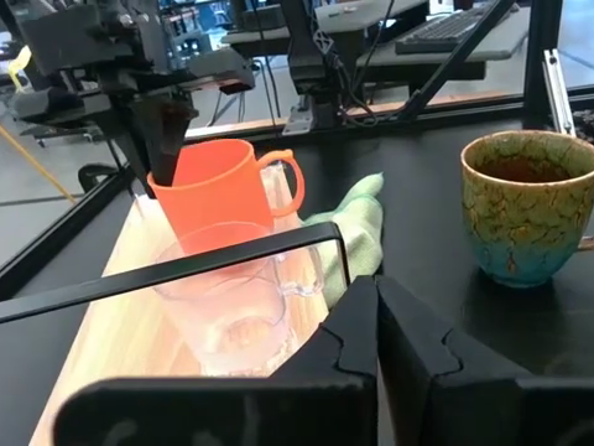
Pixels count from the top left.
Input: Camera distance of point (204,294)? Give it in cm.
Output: Point (204,294) sits about 23.6 cm away.
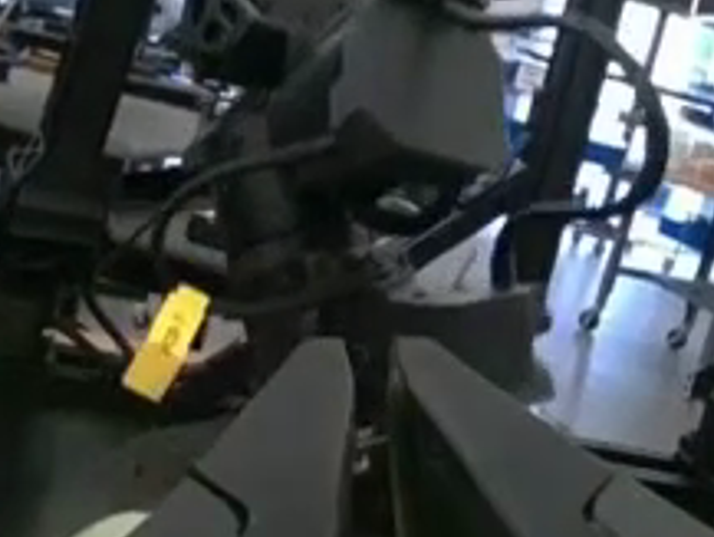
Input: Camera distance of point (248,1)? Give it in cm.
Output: Point (248,1) sits about 39.9 cm away.
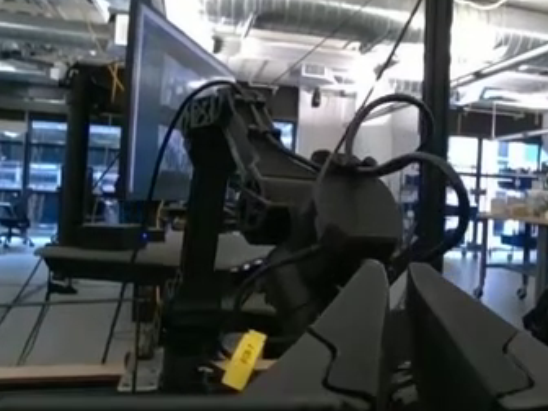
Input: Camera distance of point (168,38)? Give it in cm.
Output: Point (168,38) sits about 129.9 cm away.
